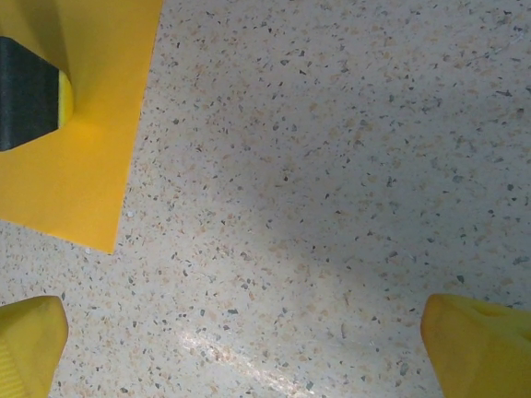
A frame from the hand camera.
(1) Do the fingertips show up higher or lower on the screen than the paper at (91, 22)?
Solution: lower
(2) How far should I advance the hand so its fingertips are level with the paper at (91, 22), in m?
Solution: approx. 0.212 m
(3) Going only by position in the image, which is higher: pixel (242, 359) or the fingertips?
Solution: the fingertips
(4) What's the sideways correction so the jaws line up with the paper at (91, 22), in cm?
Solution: left: 10.7 cm
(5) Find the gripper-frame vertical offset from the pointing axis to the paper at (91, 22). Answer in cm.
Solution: up: 6.0 cm
